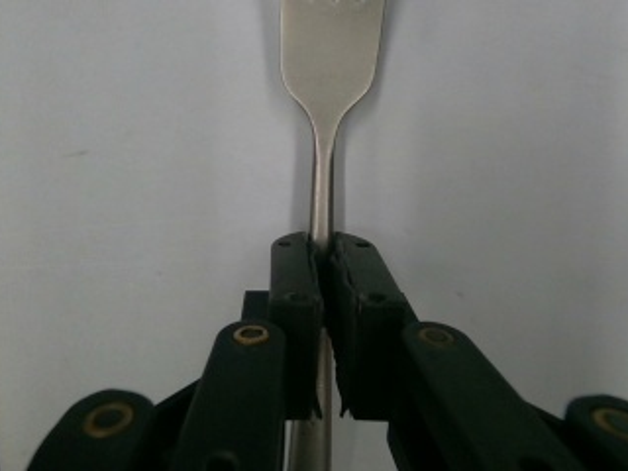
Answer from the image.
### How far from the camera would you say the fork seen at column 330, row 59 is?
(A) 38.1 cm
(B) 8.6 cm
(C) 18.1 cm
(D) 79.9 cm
B

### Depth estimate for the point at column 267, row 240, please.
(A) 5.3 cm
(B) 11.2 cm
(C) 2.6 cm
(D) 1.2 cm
B

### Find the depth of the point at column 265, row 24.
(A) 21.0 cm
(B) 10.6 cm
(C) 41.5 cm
B

